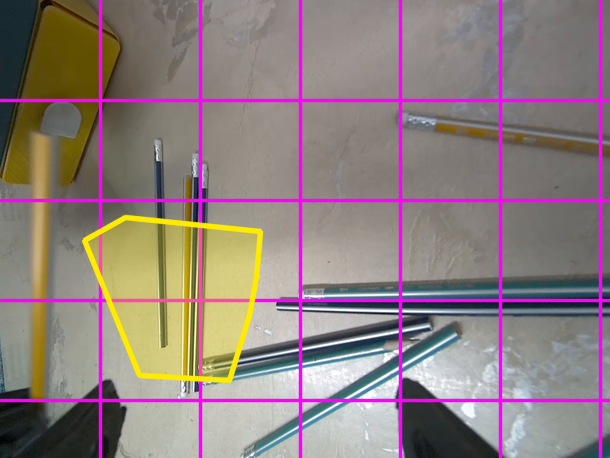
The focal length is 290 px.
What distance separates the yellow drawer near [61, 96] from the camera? 267 mm
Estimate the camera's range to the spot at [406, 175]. 182 mm
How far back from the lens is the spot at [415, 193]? 181 mm
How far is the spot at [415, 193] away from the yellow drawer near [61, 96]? 342 mm
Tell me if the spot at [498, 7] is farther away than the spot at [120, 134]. no
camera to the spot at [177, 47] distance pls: 256 mm
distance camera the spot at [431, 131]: 176 mm
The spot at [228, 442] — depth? 241 mm
